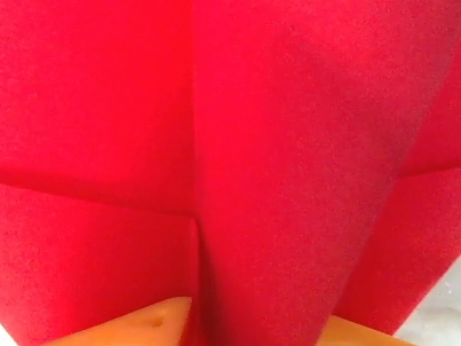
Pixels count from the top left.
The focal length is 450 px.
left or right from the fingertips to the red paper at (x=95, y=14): left
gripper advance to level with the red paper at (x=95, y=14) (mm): 8
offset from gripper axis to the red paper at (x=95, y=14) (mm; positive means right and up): (-22, 60)
